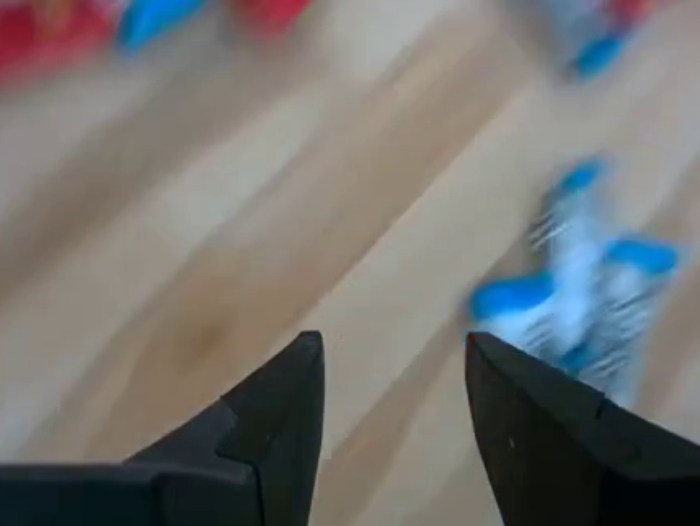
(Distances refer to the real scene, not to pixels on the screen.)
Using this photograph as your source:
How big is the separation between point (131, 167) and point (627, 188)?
0.200 meters

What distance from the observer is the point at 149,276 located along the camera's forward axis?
0.161 meters

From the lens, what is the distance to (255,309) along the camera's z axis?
0.175 m

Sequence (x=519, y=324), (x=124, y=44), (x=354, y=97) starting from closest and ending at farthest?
(x=124, y=44)
(x=354, y=97)
(x=519, y=324)

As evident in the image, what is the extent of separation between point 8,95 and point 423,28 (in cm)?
13.1

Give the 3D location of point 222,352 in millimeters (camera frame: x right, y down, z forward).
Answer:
(-42, 29, 172)

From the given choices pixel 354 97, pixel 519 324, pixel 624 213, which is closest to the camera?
pixel 354 97

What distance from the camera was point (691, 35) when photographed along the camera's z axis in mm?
234

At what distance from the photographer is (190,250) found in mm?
165

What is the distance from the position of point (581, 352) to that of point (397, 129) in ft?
0.386

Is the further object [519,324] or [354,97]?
[519,324]

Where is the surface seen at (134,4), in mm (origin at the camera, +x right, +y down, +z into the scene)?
(-60, -72, 146)

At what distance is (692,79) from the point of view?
238mm

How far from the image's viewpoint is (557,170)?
0.704 feet

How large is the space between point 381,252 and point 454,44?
0.261ft

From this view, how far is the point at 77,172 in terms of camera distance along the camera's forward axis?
15.0 centimetres

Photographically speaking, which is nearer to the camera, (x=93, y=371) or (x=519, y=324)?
(x=93, y=371)

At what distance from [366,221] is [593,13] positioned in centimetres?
12.2

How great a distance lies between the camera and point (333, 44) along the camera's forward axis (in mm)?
173

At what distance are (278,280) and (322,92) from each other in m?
0.064

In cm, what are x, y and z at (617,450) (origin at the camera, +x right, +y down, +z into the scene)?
(3.1, 2.2, 6.1)

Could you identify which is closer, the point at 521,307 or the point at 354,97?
the point at 354,97

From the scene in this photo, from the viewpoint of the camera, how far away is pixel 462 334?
0.207 meters
